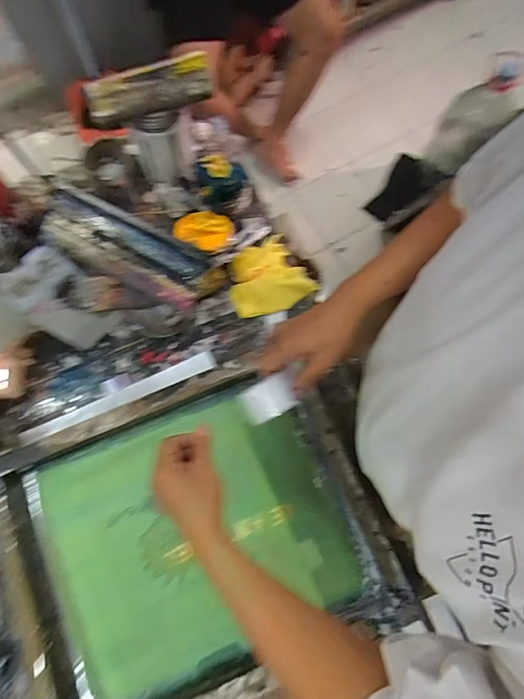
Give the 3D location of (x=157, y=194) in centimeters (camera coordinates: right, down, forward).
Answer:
(-20.6, -30.3, 76.9)

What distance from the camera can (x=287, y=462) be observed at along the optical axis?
2.168ft

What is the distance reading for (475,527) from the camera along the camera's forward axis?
0.828ft

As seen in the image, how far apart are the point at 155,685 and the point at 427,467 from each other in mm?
557

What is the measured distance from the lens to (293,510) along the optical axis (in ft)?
2.111

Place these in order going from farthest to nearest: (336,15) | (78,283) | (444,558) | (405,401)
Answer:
(336,15), (78,283), (405,401), (444,558)

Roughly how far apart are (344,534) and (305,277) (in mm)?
449

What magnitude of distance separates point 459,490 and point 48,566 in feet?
2.047

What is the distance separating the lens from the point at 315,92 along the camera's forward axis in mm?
1834

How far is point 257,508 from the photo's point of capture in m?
0.641

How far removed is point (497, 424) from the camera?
25.5cm

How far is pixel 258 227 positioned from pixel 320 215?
1.052 m

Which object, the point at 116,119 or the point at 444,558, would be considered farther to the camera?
the point at 116,119

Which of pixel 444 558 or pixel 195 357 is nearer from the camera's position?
pixel 444 558

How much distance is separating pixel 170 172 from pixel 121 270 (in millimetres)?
344

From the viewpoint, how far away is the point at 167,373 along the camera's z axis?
0.691 m

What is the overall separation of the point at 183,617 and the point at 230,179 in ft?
2.406

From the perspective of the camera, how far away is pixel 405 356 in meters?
0.373

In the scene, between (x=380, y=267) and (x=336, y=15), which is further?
(x=336, y=15)

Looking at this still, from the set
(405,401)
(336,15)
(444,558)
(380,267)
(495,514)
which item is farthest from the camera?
(336,15)

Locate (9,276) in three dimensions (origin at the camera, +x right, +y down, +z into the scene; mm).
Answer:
(-327, -94, 499)

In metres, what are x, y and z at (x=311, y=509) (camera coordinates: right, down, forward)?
(0.080, 0.261, 0.644)

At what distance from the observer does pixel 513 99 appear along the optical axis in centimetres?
158.8
